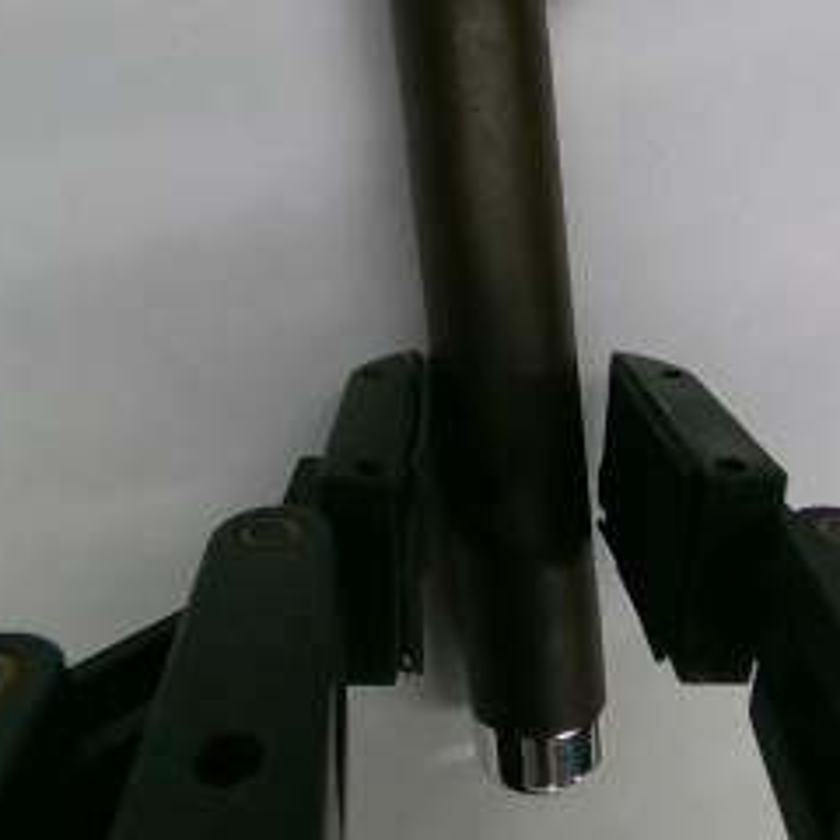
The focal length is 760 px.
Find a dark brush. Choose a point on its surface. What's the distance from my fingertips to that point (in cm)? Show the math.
Where the fingertips would meet: at (534, 463), depth ~ 11.2 cm
Dark brush: at (495, 351), depth ~ 8.3 cm
Ahead = object depth - fingertip depth = 8.3 - 11.2 = -2.9 cm
Right of the fingertips ~ -0.7 cm
Down from the fingertips ~ -1.4 cm
Distance = sqrt(ahead**2 + right**2 + down**2) = sqrt((-2.9)**2 + (-0.7)**2 + (-1.4)**2) = 3.3 cm
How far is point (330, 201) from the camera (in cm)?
9.9
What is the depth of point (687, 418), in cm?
7.9
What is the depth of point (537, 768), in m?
0.090
